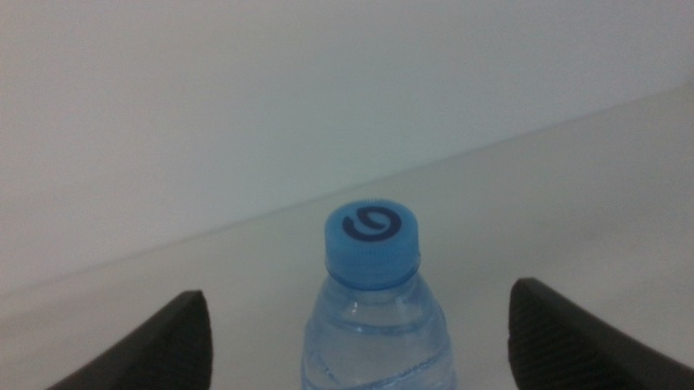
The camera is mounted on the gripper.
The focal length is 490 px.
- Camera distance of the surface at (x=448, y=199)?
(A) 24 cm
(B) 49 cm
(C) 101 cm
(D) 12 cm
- (B) 49 cm
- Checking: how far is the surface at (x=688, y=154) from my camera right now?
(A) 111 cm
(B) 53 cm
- (B) 53 cm
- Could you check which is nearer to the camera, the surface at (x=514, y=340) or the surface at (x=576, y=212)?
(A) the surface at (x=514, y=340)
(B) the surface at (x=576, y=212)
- (A) the surface at (x=514, y=340)
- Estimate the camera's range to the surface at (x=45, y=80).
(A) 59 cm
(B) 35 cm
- (B) 35 cm
